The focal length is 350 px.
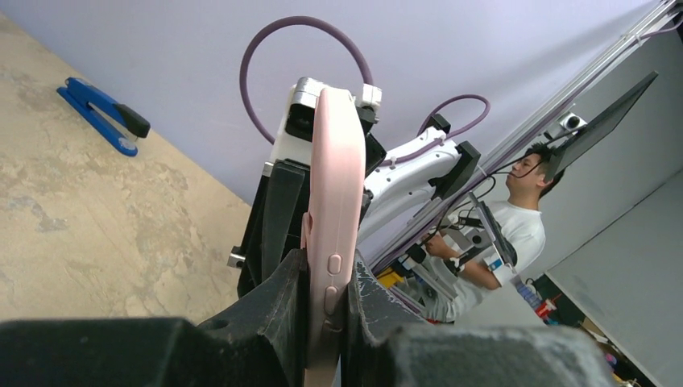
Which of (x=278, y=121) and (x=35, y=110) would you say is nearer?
(x=35, y=110)

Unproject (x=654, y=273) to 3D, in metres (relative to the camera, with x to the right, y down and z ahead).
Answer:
(2.322, 0.579, 2.583)

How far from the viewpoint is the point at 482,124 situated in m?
0.785

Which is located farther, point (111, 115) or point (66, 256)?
point (111, 115)

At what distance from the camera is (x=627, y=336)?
2.426m

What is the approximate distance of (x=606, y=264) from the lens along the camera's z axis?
282.9cm

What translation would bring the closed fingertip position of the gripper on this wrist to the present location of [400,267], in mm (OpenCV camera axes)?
(154, 165, 790)

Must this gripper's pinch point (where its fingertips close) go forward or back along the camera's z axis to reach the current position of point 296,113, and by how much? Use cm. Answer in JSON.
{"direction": "forward", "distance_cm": 8.6}

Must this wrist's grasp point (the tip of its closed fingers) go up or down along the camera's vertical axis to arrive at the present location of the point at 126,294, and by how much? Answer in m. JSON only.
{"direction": "down", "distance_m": 0.088}

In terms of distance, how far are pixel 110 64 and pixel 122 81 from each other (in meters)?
0.034

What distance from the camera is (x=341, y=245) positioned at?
3.86 inches

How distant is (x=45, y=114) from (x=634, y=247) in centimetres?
364.3

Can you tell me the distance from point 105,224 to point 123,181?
0.345 ft

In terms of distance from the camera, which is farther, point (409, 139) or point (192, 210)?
point (409, 139)

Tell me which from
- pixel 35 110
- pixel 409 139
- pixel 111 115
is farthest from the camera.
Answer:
pixel 409 139

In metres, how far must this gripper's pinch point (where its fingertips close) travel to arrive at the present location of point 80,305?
0.341

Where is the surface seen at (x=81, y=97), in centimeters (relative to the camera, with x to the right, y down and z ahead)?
(-43.2, -16.1, 55.7)

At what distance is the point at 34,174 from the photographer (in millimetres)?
416

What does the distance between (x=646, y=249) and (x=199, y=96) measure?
342.3 centimetres

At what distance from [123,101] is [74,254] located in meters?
0.437

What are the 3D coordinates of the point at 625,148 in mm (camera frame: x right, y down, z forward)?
(2195, -378, 2694)

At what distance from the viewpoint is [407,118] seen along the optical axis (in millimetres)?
763

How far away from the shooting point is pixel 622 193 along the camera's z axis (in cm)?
287.0

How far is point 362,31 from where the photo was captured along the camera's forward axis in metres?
0.682

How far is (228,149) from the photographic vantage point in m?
0.759

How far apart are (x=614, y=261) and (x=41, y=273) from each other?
3.541m

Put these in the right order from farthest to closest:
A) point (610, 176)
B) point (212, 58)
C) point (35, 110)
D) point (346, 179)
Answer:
point (610, 176) → point (212, 58) → point (35, 110) → point (346, 179)
